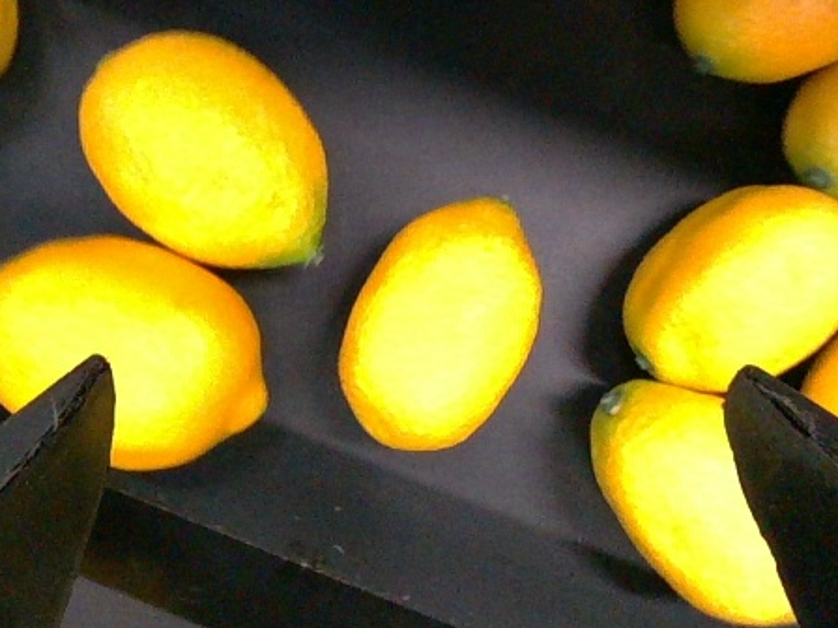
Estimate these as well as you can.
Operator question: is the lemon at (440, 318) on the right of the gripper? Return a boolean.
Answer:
true
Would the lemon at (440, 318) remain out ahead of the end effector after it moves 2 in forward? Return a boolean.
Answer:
true
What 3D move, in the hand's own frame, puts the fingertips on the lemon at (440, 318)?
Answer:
0.6 in right, 2.3 in down, 3.6 in forward
